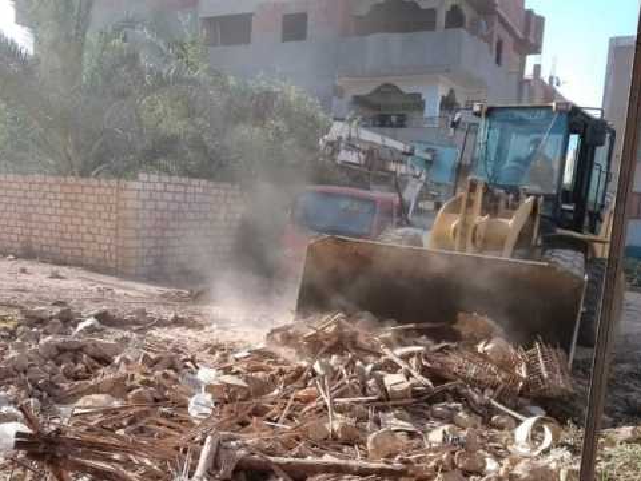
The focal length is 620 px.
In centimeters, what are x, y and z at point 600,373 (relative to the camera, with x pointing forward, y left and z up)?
(256, -112, -53)

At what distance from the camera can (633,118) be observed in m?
2.38

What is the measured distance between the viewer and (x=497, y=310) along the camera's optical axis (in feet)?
18.7

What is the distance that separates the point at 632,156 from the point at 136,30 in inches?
504

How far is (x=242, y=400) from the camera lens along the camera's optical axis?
13.3 feet

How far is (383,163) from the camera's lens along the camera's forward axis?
15043 millimetres

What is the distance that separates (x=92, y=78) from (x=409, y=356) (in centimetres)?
891

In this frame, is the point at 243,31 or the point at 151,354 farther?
the point at 243,31

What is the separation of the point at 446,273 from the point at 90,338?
3.24 meters

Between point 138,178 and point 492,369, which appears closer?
point 492,369

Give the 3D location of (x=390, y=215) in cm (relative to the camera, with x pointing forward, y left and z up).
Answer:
(1036, -115, 41)

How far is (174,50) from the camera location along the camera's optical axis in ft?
46.0

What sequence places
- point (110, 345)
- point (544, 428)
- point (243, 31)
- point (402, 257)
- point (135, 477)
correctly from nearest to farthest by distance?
1. point (135, 477)
2. point (544, 428)
3. point (110, 345)
4. point (402, 257)
5. point (243, 31)

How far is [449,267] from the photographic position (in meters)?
5.90

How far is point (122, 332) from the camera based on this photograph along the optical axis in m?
6.05

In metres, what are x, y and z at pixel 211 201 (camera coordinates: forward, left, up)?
(11.58, 2.03, 0.73)

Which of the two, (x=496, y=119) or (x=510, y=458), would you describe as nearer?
(x=510, y=458)

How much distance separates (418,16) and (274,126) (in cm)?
1252

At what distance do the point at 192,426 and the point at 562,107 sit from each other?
540 cm

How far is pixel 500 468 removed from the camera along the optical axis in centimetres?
335

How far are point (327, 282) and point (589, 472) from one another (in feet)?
13.1

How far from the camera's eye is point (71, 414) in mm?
3657

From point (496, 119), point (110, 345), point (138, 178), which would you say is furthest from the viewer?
point (138, 178)
